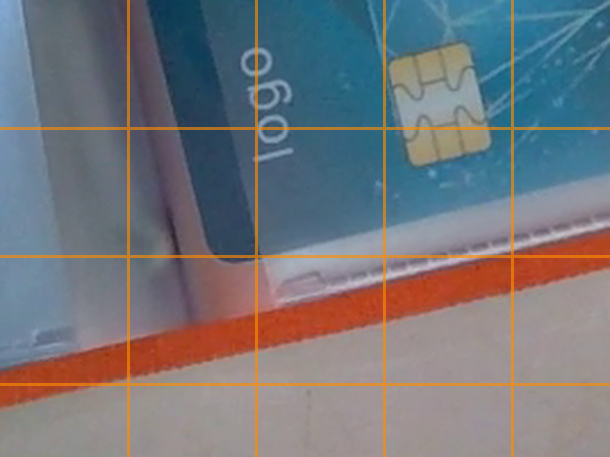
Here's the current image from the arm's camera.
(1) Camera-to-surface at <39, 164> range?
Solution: I'd estimate 0.103 metres.
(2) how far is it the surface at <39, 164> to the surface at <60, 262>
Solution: Straight line: 0.011 metres.
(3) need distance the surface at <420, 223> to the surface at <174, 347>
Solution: Estimated: 0.032 metres.
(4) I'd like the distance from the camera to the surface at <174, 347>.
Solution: Roughly 0.105 metres from the viewpoint.
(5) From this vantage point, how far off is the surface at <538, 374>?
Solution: Maybe 0.099 metres.
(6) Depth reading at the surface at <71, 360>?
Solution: Close to 0.107 metres.
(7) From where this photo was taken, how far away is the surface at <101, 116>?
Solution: I'd say 0.101 metres.
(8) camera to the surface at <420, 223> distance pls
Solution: I'd estimate 0.097 metres.
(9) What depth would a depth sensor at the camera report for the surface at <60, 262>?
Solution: Its depth is about 0.104 metres.
